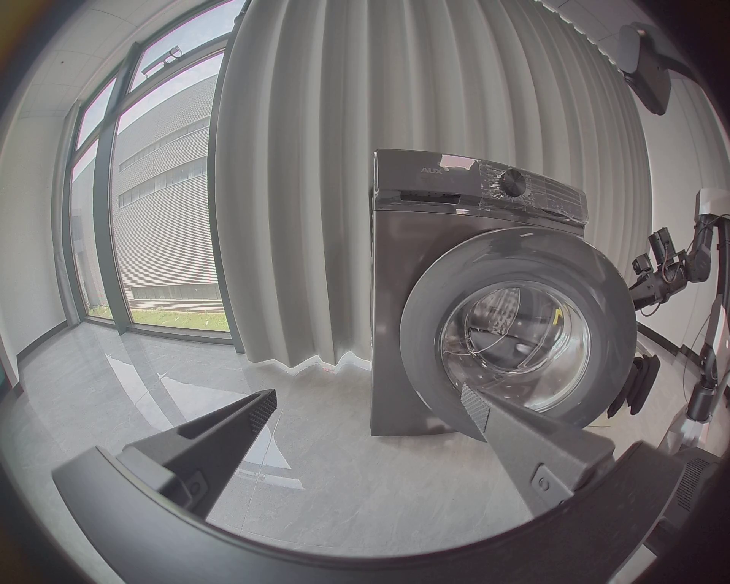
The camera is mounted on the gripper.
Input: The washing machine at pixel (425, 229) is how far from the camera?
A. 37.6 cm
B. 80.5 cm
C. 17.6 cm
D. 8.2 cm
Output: A
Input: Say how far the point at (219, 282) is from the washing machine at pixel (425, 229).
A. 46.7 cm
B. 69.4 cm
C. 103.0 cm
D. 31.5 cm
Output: C
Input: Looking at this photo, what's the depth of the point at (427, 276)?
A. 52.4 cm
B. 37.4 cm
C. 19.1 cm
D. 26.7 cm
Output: B
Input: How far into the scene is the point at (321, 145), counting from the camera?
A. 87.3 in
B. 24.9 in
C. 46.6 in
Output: B
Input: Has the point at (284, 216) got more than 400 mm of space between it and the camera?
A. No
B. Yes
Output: B
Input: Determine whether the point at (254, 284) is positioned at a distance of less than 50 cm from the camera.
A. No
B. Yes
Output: A
